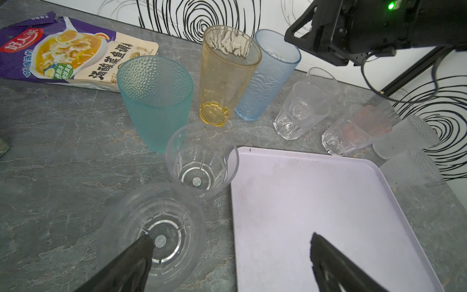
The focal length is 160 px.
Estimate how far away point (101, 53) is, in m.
0.297
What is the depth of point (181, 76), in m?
0.212
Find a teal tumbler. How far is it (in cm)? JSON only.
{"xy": [156, 112], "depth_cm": 17.5}
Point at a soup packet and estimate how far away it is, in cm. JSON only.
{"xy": [62, 51], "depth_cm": 27.6}
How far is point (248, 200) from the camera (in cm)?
26.9
